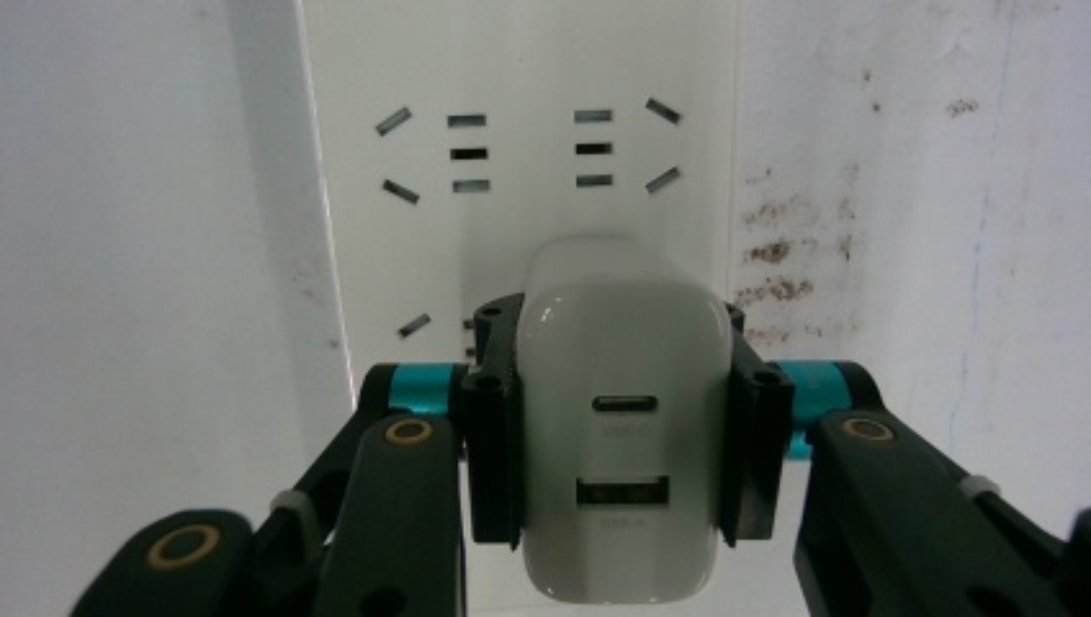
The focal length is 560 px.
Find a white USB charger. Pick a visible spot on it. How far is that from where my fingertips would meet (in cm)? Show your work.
Where the fingertips would meet: at (589, 340), depth ≈ 11.2 cm
White USB charger: at (621, 386), depth ≈ 8.0 cm
Ahead = object depth − fingertip depth = 8.0 − 11.2 = -3.2 cm
Right of the fingertips ≈ 0.2 cm
Down from the fingertips ≈ 0.5 cm
Distance = √(ahead² + right² + down²) = √((-3.2)² + 0.2² + 0.5²) = 3.2 cm
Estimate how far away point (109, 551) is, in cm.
16.2
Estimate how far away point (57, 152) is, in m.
0.134
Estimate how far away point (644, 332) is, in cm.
7.8
